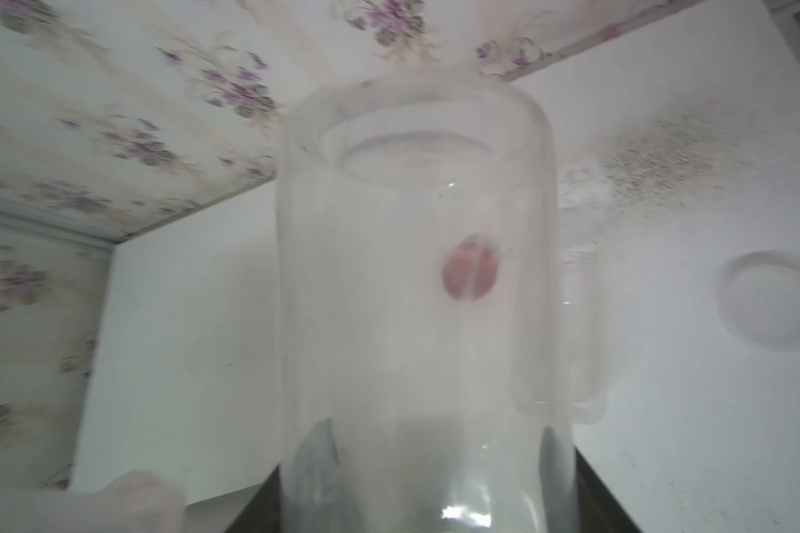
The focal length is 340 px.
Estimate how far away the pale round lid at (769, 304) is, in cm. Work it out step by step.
True size ~ 7.2 cm
Opposite edges: (752, 342), (791, 260)
Size in the image = sqrt((791 - 752)**2 + (342 - 260)**2) = 91 px
Distance = focal length * true size / size in the image = 340 * 7.2 / 91 = 26.9 cm
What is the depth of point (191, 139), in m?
0.517
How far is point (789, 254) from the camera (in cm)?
28.2
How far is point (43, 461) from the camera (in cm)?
58.8
